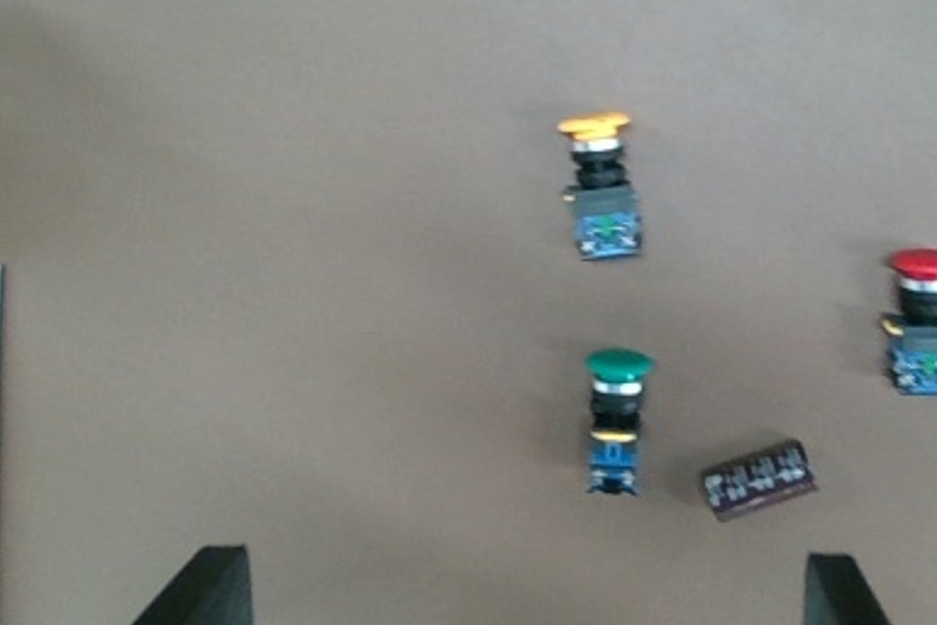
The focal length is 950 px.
Gripper needs to face the red-capped button. What's the shift across and up/down, in millimeters? Reply in plain English.
=> Before approaching the red-capped button, the arm must first move 190 mm right and 1 mm up.
Quick check: fingertips to the red-capped button, along the approach axis, how far, in millimeters? Reply in plain English.
=> The approach-axis offset between the TCP and the red-capped button is 359 mm.
